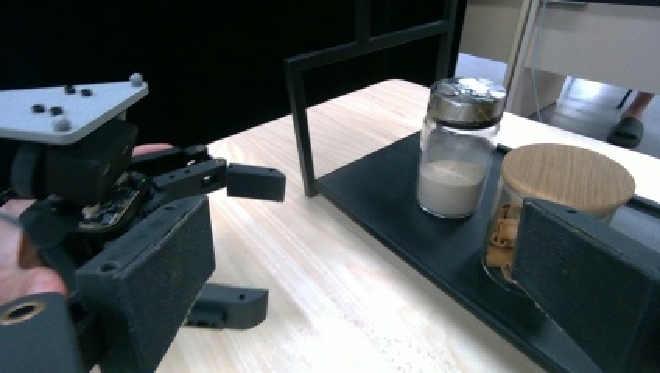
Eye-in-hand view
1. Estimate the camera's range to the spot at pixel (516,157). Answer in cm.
22.9 centimeters
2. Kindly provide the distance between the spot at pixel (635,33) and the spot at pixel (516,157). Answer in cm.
150.3 centimeters
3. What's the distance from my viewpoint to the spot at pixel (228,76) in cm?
86.8 centimeters
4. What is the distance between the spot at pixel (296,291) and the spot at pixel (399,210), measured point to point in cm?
12.3 centimeters
